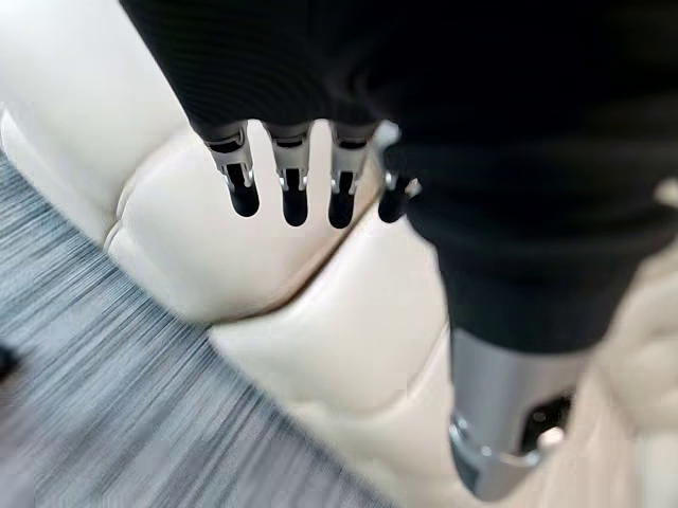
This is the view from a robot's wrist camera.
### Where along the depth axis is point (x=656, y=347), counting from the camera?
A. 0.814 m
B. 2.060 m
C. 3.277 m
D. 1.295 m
A

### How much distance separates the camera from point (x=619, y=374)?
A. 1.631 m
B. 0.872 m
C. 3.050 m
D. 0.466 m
B

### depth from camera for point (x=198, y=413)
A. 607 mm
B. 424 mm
A

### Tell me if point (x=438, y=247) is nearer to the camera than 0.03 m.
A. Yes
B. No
B

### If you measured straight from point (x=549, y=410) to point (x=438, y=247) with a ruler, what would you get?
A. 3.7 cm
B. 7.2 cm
A

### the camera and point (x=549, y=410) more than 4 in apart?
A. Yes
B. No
B

